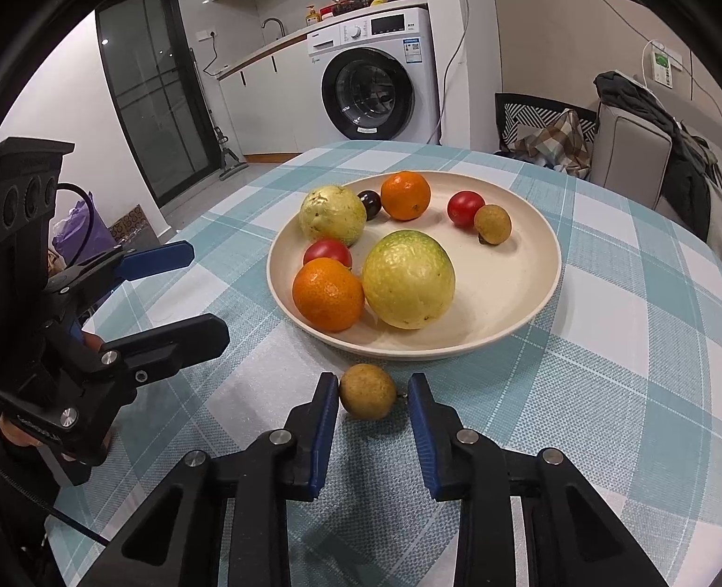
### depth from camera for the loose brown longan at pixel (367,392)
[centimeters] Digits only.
11.3

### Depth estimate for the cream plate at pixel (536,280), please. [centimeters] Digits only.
15.3

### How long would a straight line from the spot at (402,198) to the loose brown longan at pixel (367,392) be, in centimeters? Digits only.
15.6

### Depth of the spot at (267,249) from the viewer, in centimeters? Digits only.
25.1

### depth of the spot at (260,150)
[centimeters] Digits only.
195.3

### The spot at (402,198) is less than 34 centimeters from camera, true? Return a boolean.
True

